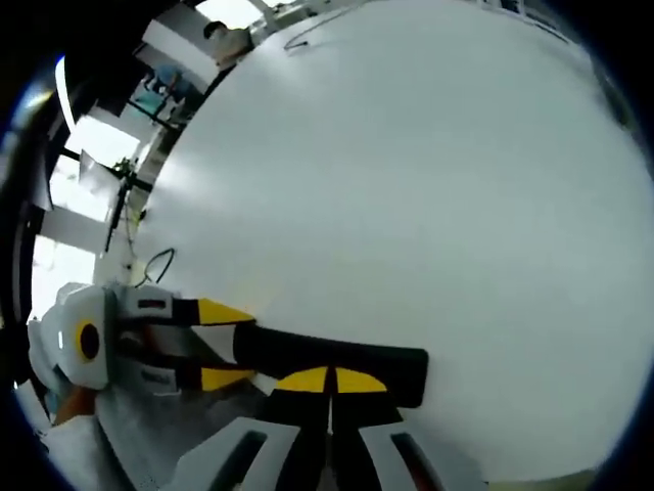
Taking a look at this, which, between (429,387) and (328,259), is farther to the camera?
(328,259)

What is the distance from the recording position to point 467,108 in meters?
0.129

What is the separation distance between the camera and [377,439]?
0.048 m

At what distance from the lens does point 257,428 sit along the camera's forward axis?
0.166 ft

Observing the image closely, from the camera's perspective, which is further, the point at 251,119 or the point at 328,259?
the point at 251,119

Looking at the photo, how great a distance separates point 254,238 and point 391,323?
0.145 meters

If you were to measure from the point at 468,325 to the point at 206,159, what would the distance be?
1.432ft

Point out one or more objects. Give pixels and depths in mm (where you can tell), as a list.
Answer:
- thin cable [155,264]
- remote [393,370]: 105 mm

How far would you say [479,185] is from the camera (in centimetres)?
11.8

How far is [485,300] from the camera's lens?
0.105m

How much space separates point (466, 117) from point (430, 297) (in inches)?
6.32

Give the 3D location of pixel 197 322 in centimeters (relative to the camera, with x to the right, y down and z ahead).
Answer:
(-10.0, 4.5, 13.9)

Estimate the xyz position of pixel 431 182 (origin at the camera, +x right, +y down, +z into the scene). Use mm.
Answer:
(74, -58, 136)

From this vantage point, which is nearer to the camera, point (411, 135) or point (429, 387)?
point (429, 387)

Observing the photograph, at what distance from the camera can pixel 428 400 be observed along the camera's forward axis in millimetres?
106

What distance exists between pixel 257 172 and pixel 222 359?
0.208m

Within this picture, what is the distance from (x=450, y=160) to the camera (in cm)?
13.1

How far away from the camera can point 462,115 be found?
131 millimetres
